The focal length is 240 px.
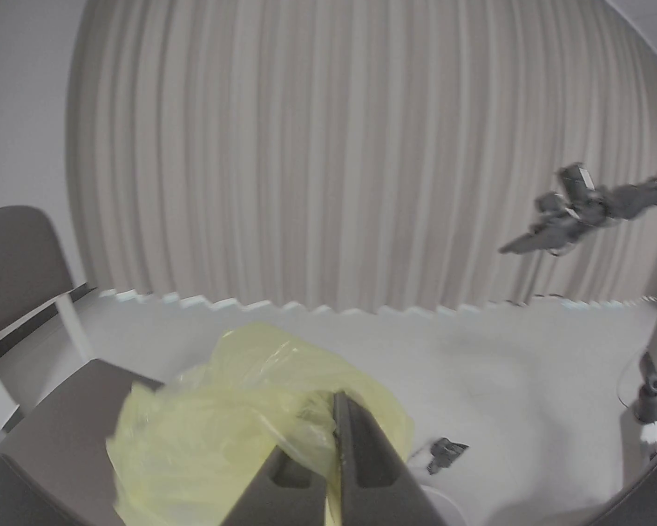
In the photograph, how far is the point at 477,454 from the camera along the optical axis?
598 millimetres

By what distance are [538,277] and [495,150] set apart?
980mm

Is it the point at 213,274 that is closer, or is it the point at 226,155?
the point at 226,155

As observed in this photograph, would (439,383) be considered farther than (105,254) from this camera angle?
No

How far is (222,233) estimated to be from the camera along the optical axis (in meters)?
1.36

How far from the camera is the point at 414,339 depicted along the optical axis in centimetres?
123.3

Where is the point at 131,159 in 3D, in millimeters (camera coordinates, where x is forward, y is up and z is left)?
(1162, 650, 1225)

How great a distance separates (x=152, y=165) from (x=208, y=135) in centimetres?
41.3

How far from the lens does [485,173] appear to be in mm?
1144

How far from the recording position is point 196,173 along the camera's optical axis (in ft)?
3.93

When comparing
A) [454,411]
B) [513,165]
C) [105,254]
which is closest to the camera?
[454,411]

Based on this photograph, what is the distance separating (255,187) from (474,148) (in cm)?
123.4

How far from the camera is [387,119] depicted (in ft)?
3.60

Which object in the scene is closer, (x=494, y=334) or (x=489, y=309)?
(x=494, y=334)

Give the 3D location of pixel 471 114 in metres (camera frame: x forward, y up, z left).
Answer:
(1.065, 0.804, -0.777)

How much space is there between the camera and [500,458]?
56.5 cm

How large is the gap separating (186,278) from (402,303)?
4.532 ft

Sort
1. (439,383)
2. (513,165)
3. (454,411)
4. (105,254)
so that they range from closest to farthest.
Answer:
1. (454,411)
2. (439,383)
3. (513,165)
4. (105,254)

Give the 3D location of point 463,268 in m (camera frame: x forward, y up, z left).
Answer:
(1.356, -0.032, -0.823)

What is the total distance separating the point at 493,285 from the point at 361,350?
1034mm

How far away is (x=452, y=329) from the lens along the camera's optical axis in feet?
4.30

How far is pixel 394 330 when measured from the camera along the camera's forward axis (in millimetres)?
1315

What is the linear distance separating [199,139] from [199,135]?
0.73 inches
